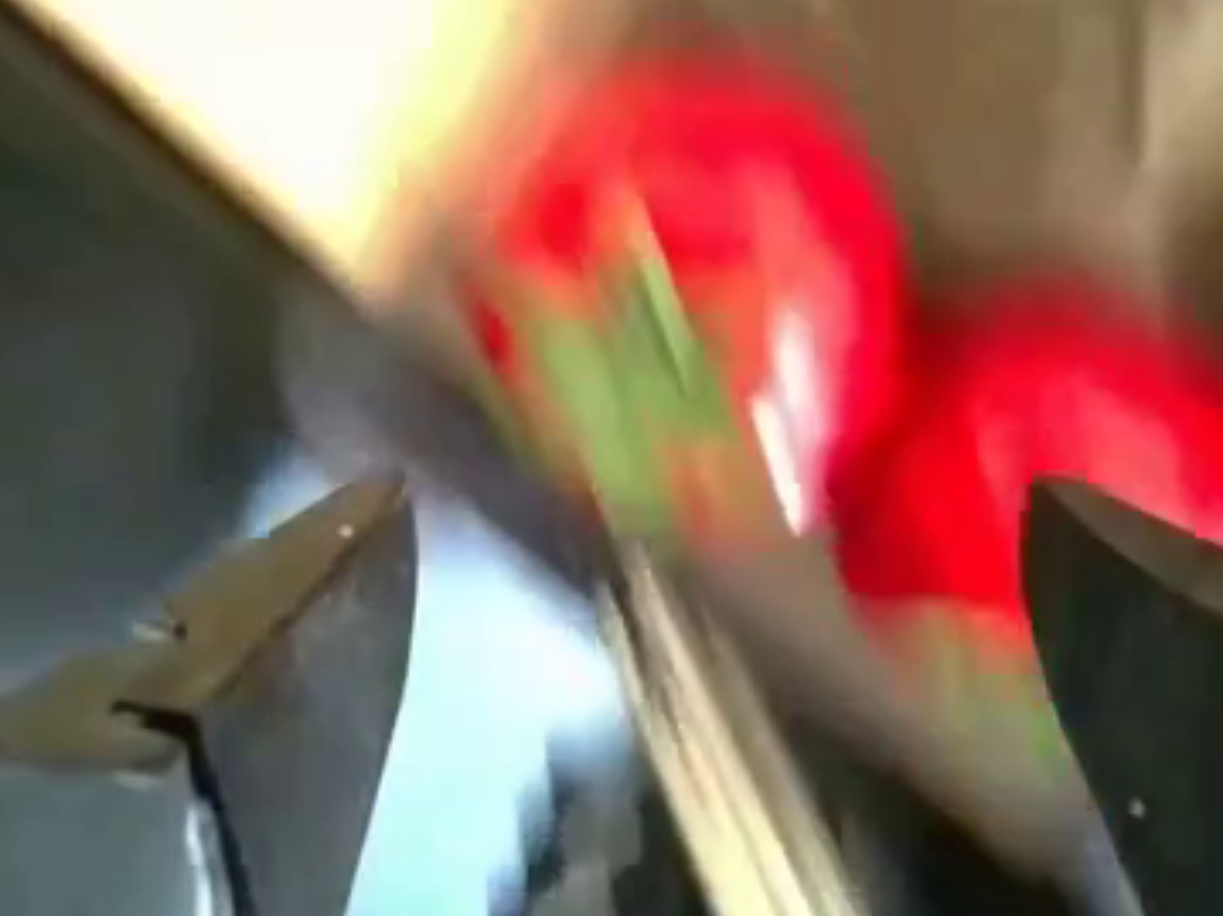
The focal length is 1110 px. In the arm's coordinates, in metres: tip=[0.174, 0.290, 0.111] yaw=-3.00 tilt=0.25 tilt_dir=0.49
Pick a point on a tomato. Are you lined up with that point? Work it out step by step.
Tomato: pixel (686, 284)
Where the gripper would land: (819, 278)
Offset right in the image ≈ -0.019 m
Offset up in the image ≈ 0.000 m
Image right, in the arm's axes = (cos(yaw), sin(yaw)) = (cos(-3.00), sin(-3.00)) = (-0.990, -0.141)
Image up, in the arm's axes = (-sin(yaw), cos(yaw)) = (0.141, -0.990)
Move = offset right × image right + offset up × image up = -0.019 × (-0.990, -0.141) + 0.000 × (0.141, -0.990) = (0.019, 0.003) m
New position = tip + move = (0.174, 0.290) + (0.019, 0.003) = (0.193, 0.293) m
Distance to move = √(0.019² + 0.003²) = 0.019 m
Lined up (within 0.02 m)? 0.019 < 0.02, so yes
